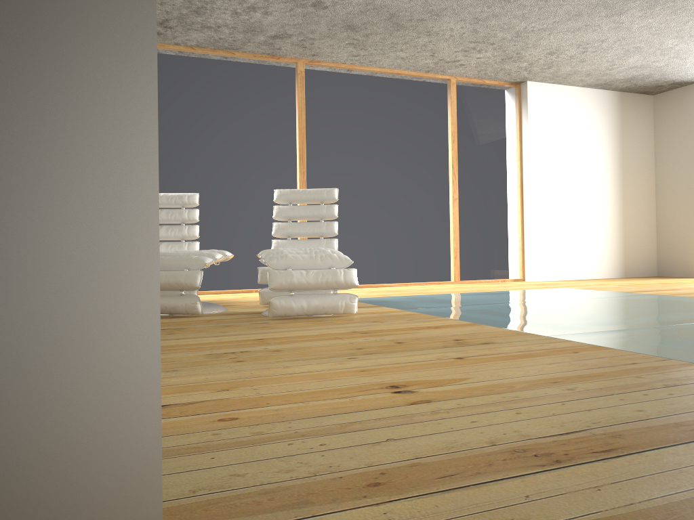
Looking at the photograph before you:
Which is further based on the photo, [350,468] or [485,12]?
[485,12]

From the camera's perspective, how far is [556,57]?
21.2 feet

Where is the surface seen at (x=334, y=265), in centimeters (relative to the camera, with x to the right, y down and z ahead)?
(-8, 15, 384)

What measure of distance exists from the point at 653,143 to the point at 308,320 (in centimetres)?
655

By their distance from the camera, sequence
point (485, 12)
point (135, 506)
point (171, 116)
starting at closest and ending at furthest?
1. point (135, 506)
2. point (485, 12)
3. point (171, 116)

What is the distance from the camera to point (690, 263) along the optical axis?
765cm

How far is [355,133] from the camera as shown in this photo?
6.60 metres

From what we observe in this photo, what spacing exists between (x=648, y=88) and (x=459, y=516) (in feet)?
26.7

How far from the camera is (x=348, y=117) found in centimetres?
657

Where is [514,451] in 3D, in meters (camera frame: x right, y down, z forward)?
(0.34, 0.43, 1.22)

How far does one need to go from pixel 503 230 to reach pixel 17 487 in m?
7.20

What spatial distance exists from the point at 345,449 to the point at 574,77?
6982 millimetres

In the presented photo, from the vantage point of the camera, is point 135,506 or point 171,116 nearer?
point 135,506

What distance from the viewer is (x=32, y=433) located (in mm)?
479

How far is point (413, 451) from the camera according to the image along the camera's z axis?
1232 mm

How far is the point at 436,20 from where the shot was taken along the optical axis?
17.5ft

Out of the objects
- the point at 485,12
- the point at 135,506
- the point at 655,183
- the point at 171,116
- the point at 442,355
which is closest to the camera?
the point at 135,506

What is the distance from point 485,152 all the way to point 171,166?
3675 millimetres

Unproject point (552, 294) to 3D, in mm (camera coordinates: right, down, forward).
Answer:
(1807, 460, 5294)

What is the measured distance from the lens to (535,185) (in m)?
7.34

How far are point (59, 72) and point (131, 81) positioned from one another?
56 mm

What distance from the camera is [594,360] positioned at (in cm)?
218

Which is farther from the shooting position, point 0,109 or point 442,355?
point 442,355
